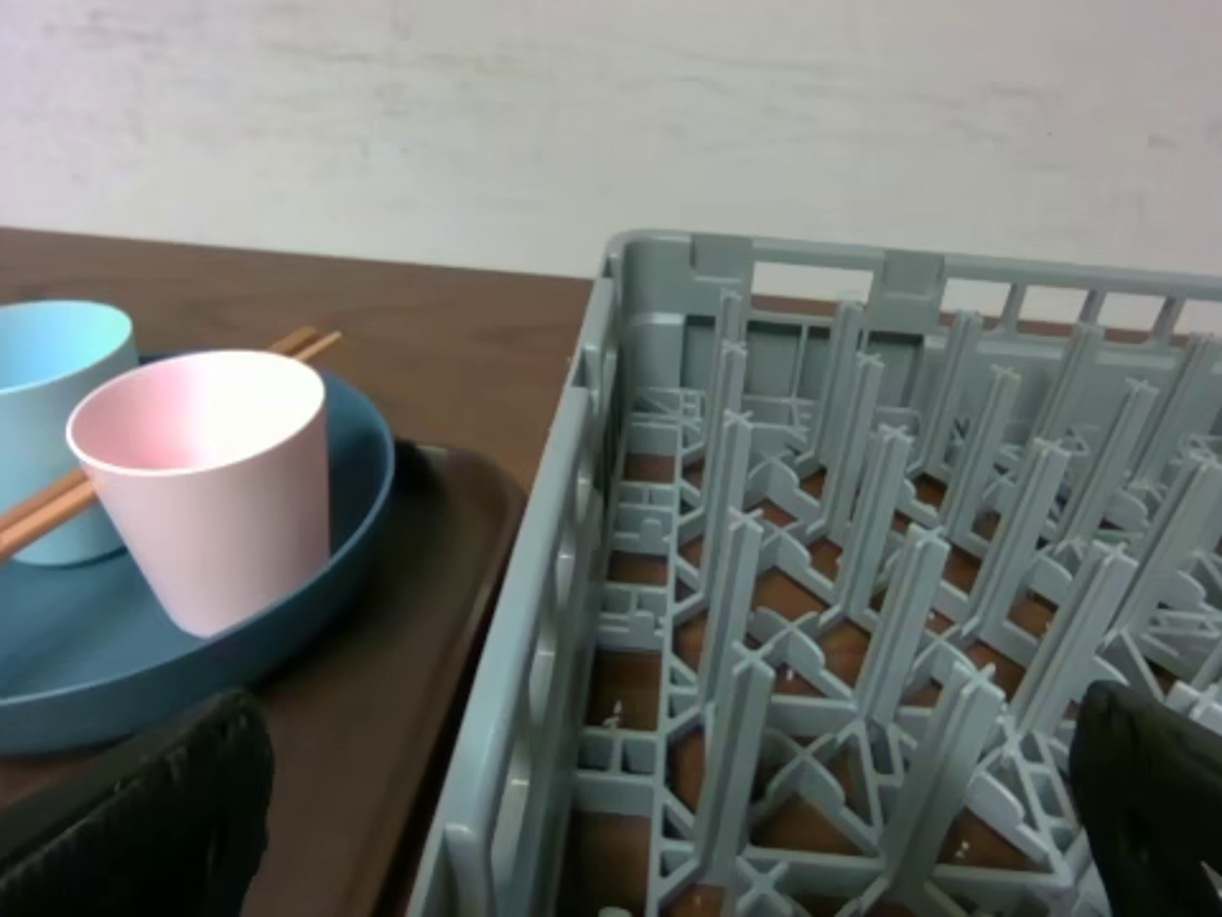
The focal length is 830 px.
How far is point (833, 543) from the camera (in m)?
0.358
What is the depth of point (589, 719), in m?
0.278
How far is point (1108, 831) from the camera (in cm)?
8.8
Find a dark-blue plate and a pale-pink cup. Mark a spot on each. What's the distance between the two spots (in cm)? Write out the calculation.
Dark-blue plate: pixel (44, 661), depth ≈ 28.2 cm
Pale-pink cup: pixel (197, 434), depth ≈ 29.9 cm
Difference in the image plane ≈ 9.0 cm
Depth difference = 29.9 − 28.2 = 1.7 cm
Total distance = √(difference in the image plane² + depth difference²) = √(9.0² + 1.7²) = 9.2 cm
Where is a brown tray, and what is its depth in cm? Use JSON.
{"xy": [362, 701], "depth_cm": 28.0}
